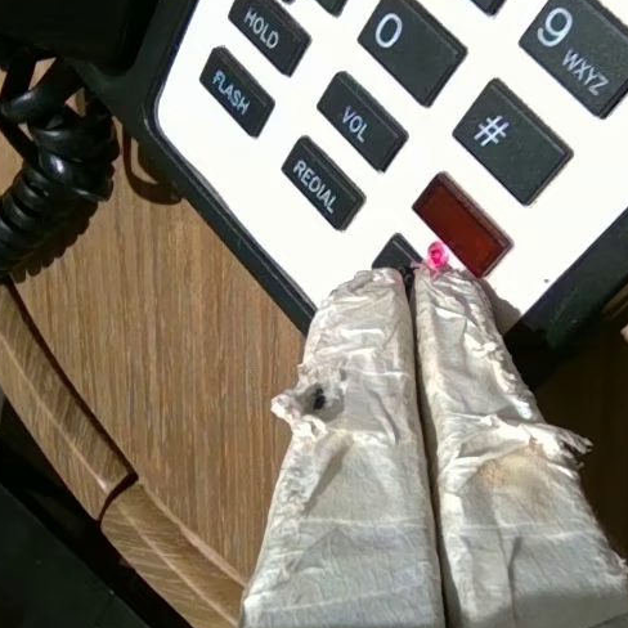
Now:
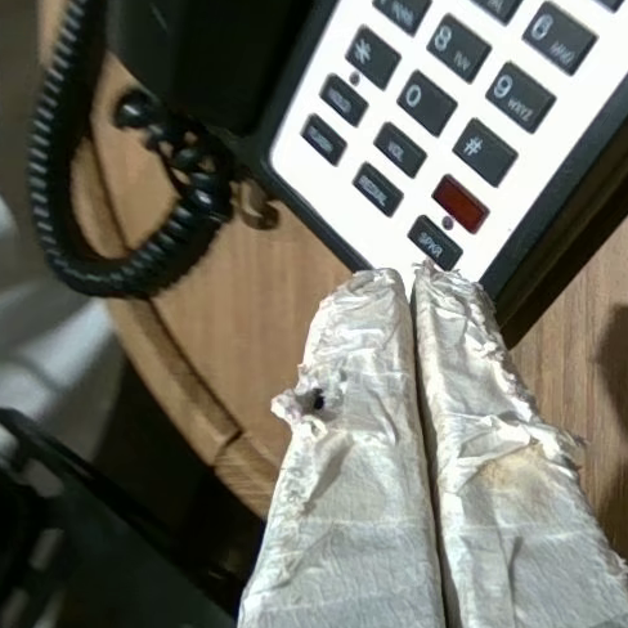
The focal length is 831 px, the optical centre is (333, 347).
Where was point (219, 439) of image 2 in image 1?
[104, 485]
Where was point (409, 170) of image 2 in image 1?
[377, 158]
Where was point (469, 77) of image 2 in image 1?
[490, 5]
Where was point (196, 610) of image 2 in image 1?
[105, 610]
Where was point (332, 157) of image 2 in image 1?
[250, 123]
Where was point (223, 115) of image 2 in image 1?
[77, 37]
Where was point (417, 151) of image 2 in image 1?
[391, 127]
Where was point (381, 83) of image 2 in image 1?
[333, 3]
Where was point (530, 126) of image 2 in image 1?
[601, 105]
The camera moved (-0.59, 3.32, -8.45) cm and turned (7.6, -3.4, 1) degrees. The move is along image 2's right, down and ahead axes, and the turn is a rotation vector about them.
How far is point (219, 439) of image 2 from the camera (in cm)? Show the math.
Same point in image 1: (104, 485)
Lens distortion: small
Corrected for the turn = (104, 485) rotated by (-7.6, 3.4, -1) degrees = (153, 602)
Parallax in y = 602 − 439 = 163 px
Pixels from centre = 602 − 347 = 255 px
Depth = (focal length × move down − pixels from centre × move ahead) / parallax = (831 × 3.32 − 255 × (-8.45)) / 163 = (2758.92 − (-2154.75)) / 163 = 4913.67 / 163 = 30.1 cm
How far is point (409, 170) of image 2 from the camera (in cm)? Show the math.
Same point in image 1: (377, 158)
Lens distortion: small
Corrected for the turn = (377, 158) rotated by (-7.6, 3.4, -1) degrees = (423, 269)
Parallax in y = 269 − 170 = 99 px
Pixels from centre = 269 − 347 = -78 px
Depth = (focal length × move down − pixels from centre × move ahead) / parallax = (831 × 3.32 − (-78) × (-8.45)) / 99 = (2758.92 − 659.1) / 99 = 2099.82 / 99 = 21.2 cm
